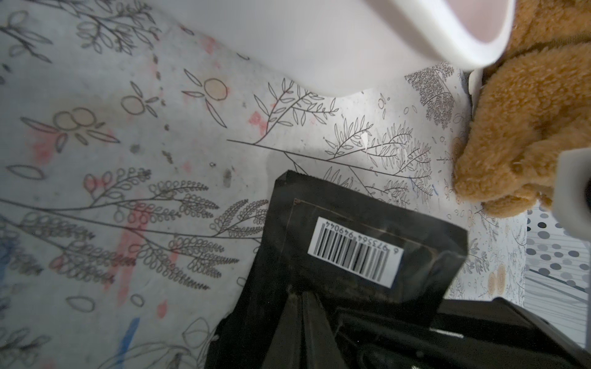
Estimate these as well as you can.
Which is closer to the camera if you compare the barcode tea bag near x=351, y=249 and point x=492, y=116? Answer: barcode tea bag near x=351, y=249
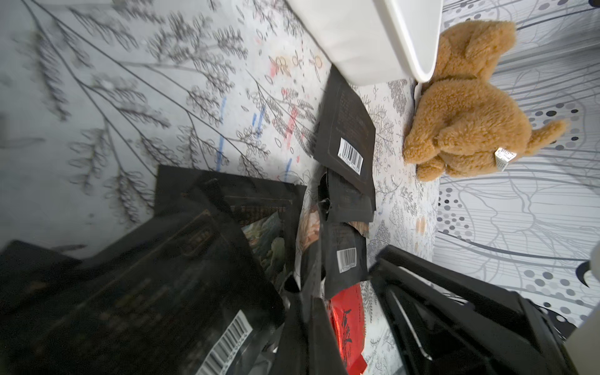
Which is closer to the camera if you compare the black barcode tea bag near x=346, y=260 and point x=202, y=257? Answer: point x=202, y=257
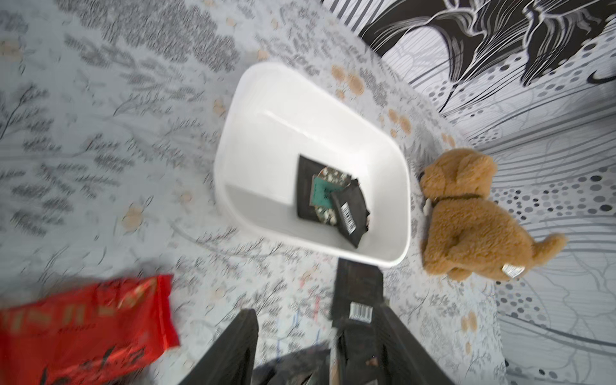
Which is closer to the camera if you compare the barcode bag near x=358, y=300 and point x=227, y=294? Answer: point x=227, y=294
